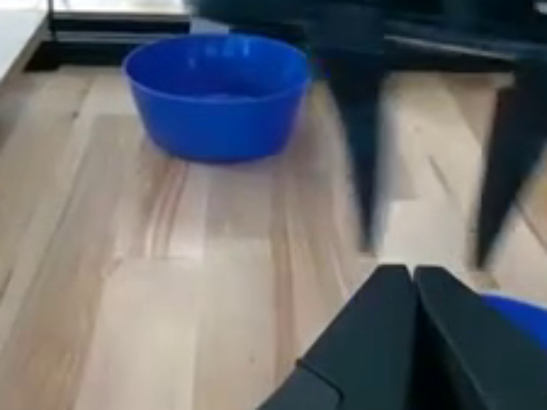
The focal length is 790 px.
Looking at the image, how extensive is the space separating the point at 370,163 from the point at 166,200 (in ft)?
0.652

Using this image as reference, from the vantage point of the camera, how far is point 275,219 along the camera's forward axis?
1.433 ft

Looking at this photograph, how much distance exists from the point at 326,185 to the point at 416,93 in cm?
16.2

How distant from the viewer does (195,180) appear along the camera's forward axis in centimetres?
47.3

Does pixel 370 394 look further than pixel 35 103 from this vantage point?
No

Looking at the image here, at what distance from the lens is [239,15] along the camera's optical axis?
258mm

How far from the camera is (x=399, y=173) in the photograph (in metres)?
0.485

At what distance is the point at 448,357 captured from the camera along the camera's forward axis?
3.17 inches

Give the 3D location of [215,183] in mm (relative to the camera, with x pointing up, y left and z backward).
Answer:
(13, 33, -470)

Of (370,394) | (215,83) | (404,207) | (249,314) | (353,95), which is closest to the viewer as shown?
(370,394)

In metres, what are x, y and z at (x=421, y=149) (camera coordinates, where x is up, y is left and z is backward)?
(0.037, -0.099, -0.516)

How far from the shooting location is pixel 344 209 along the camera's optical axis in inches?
17.56

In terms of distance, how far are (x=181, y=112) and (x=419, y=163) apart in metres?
0.153

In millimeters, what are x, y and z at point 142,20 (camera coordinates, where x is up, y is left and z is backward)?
(154, 107, -662)

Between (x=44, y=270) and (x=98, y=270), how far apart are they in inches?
0.99

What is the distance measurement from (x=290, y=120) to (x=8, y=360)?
0.748 feet

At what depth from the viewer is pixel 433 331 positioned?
0.085 meters

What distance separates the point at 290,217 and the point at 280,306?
8.0cm

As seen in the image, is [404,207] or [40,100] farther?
[40,100]

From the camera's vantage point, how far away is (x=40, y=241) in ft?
1.358

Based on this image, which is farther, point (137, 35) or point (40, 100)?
point (137, 35)

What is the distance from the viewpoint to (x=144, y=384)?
0.326 metres

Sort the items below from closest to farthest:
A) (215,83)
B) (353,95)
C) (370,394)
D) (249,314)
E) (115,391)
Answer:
(370,394) → (353,95) → (115,391) → (249,314) → (215,83)
